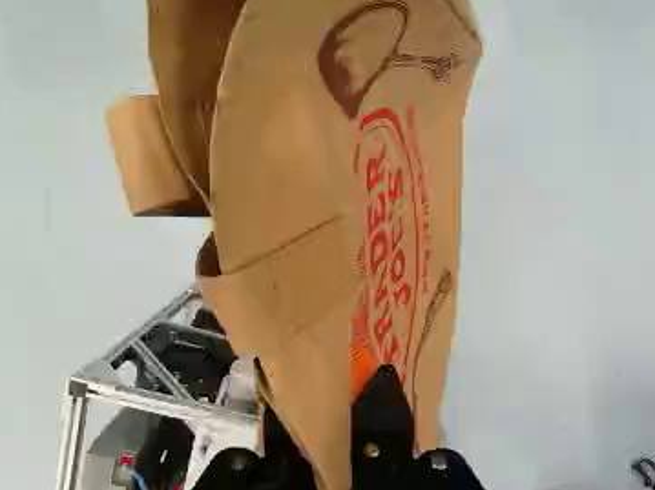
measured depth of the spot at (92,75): 1058 millimeters
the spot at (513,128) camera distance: 1060 millimeters
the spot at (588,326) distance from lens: 1129 millimeters
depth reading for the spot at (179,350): 750 millimeters
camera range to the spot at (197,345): 774 millimeters
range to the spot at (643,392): 1154 millimeters
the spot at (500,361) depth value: 1144 millimeters
